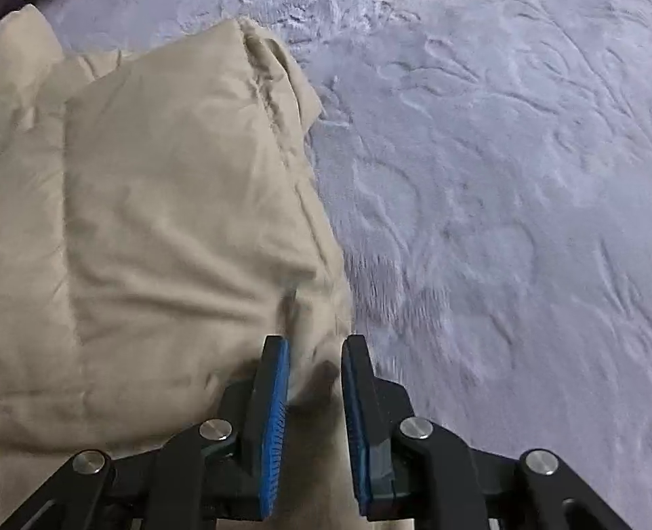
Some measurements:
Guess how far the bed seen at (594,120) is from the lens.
Roughly 140 millimeters from the viewpoint.
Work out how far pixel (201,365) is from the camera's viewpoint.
It's roughly 123 millimeters from the lens.
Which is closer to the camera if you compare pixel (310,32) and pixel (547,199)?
Pixel (547,199) is closer to the camera.
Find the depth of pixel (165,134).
It's about 148 millimeters away.
